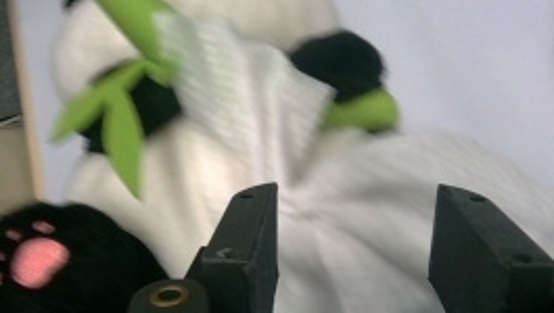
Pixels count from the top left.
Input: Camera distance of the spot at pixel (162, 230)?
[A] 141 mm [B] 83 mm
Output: A
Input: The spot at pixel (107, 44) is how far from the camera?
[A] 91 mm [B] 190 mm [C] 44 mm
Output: B
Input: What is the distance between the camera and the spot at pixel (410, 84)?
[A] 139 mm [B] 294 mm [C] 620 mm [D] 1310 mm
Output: B
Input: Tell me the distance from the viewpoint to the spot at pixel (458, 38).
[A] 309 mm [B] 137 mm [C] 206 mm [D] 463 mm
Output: A
